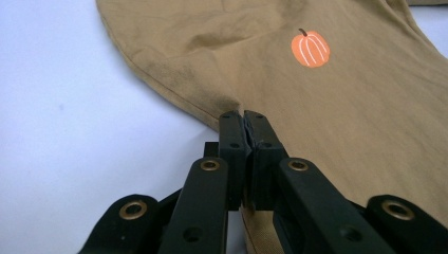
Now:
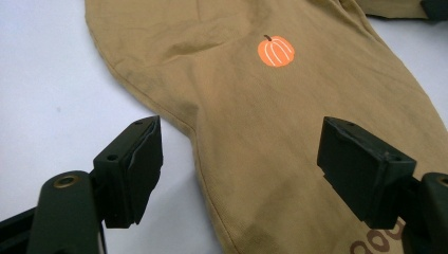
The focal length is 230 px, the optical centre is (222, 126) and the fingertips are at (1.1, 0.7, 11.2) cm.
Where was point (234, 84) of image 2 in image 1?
[262, 83]
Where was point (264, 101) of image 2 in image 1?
[296, 105]
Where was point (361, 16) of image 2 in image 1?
[408, 14]
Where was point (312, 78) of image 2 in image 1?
[350, 83]
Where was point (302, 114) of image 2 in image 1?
[339, 123]
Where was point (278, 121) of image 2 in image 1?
[312, 129]
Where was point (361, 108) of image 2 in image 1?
[411, 120]
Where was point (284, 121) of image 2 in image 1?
[318, 130]
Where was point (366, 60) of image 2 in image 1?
[412, 67]
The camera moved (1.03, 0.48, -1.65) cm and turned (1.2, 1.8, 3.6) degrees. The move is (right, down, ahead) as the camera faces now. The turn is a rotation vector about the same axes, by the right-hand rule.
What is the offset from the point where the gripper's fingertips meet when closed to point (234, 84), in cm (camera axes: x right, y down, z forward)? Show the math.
Match in image 1: (262, 83)
Lens distortion: small
With the camera's turn undone = (262, 83) rotated by (-1.2, -1.8, -3.6) degrees = (252, 86)
Shift in x = 252 - 234 = 18 px
Pixels from centre = 252 - 222 = 30 px
Depth = (focal length × move right - pixels from centre × move ahead) / shift = (230 × 1.03 - 30 × (-1.65)) / 18 = (236.9 - (-49.5)) / 18 = 286.4 / 18 = 15.9 cm
Right of the camera = (x - centre x) × depth / focal length = (234 - 222) × 15.9 / 230 = 0.8 cm
Down from the camera = (y - centre y) × depth / focal length = (84 - 126) × 15.9 / 230 = -2.9 cm
Offset = (right, down, depth) - fingertips = (0.8, -2.9, 15.9) - (1.1, 0.7, 11.2) = (-0.3, -3.6, 4.7) cm
Would closing now pinch that exact spot? no
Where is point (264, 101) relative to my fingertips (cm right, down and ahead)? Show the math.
Match in image 1: (296, 105)
Lens distortion: small
With the camera's turn undone = (296, 105) rotated by (-1.2, -1.8, -3.6) degrees = (287, 106)
Shift in x = 287 - 264 = 23 px
Pixels from centre = 287 - 222 = 65 px
Depth = (focal length × move right - pixels from centre × move ahead) / shift = (230 × 1.03 - 65 × (-1.65)) / 23 = (236.9 - (-107.25)) / 23 = 344.15 / 23 = 15.0 cm
Right of the camera = (x - centre x) × depth / focal length = (264 - 222) × 15.0 / 230 = 2.7 cm
Down from the camera = (y - centre y) × depth / focal length = (101 - 126) × 15.0 / 230 = -1.6 cm
Offset = (right, down, depth) - fingertips = (2.7, -1.6, 15.0) - (1.1, 0.7, 11.2) = (1.6, -2.3, 3.8) cm
Would closing now pinch that exact spot? no
